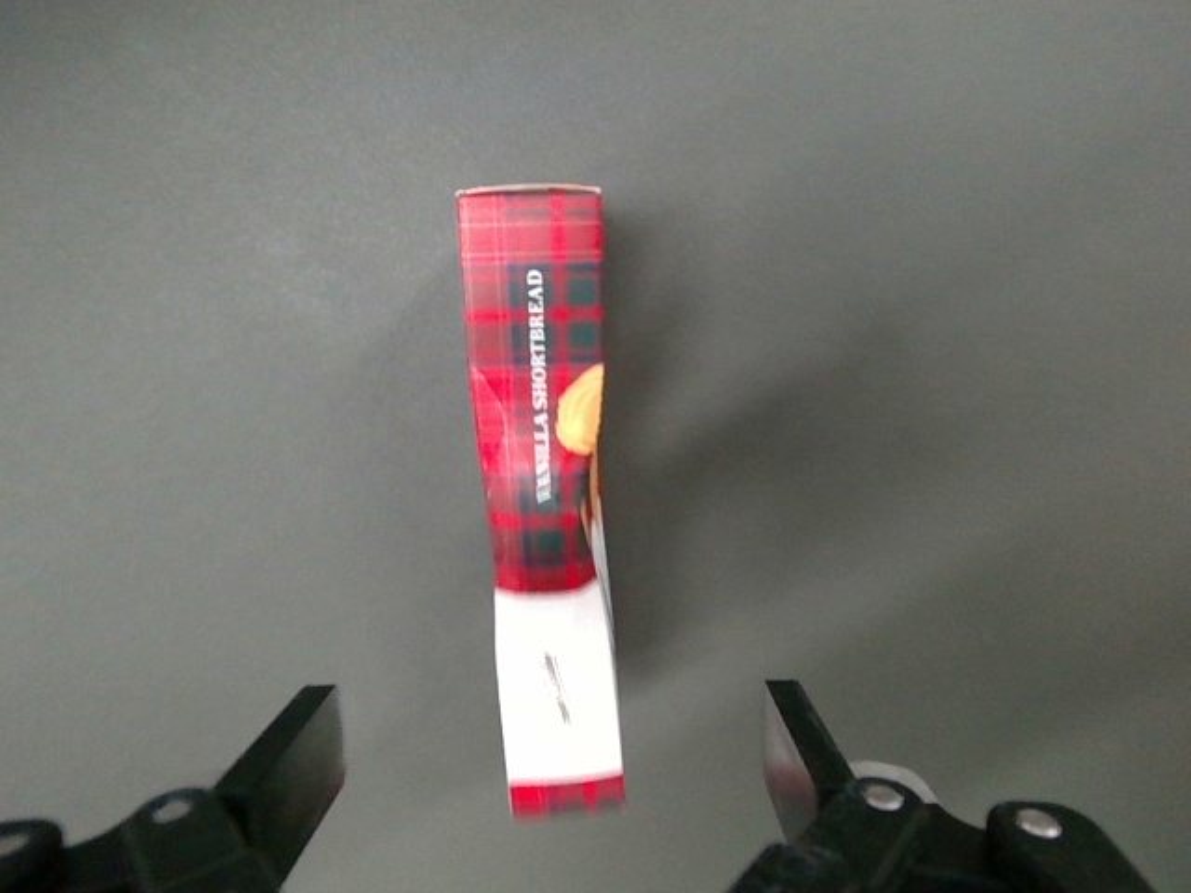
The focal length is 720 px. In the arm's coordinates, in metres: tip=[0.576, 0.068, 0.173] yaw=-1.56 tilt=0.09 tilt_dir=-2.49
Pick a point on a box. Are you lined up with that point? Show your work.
Box: pixel (540, 505)
Going straight down, the gripper lands at: (549, 578)
Error right in the image ~ -0.002 m
Error up in the image ~ 0.024 m
Image right, in the arm's axes = (cos(yaw), sin(yaw)) = (cos(-1.56), sin(-1.56)) = (0.011, -1.000)
Image up, in the arm's axes = (-sin(yaw), cos(yaw)) = (1.000, 0.011)
Move = error right * image right + error up * image up = -0.002 * (0.011, -1.000) + 0.024 * (1.000, 0.011) = (0.024, 0.002) m
New position = tip + move = (0.576, 0.068) + (0.024, 0.002) = (0.600, 0.070) m
Distance to move = sqrt(0.024**2 + 0.002**2) = 0.024 m
Lined up (within 0.02 m)? 0.024 >= 0.02, so no
